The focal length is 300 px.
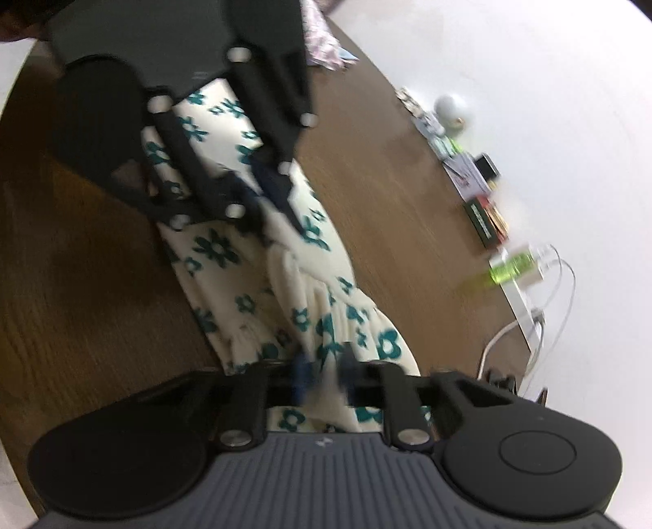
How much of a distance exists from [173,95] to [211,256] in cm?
9.9

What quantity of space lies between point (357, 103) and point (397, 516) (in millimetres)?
523

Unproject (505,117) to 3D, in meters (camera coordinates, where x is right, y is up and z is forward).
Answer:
(0.407, 0.361, 0.541)

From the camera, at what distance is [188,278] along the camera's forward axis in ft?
0.558

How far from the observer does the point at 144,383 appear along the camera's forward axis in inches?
5.27

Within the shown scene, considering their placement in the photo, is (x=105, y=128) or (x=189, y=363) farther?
(x=189, y=363)

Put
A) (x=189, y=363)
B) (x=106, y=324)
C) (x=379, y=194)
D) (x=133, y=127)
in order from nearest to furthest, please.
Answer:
(x=133, y=127), (x=106, y=324), (x=189, y=363), (x=379, y=194)

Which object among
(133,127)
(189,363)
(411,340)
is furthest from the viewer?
(411,340)

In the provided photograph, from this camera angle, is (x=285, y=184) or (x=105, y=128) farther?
(x=285, y=184)

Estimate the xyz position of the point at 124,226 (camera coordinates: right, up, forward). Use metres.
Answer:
(-0.124, 0.031, 0.157)

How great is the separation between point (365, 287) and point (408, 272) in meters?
0.079

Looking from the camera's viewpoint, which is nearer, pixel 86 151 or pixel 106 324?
pixel 86 151

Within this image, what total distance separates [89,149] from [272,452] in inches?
4.78

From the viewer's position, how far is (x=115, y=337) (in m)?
0.133

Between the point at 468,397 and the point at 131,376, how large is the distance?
0.504 ft

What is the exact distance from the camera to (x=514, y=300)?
509mm

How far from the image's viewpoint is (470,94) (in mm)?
586

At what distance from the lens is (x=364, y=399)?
0.098 metres

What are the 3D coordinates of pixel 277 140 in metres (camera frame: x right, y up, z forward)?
(-0.025, 0.070, 0.145)

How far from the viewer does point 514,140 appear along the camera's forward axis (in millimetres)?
539

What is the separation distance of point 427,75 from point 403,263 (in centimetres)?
63.1

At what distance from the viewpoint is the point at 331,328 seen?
17.3 cm

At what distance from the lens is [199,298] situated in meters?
0.170
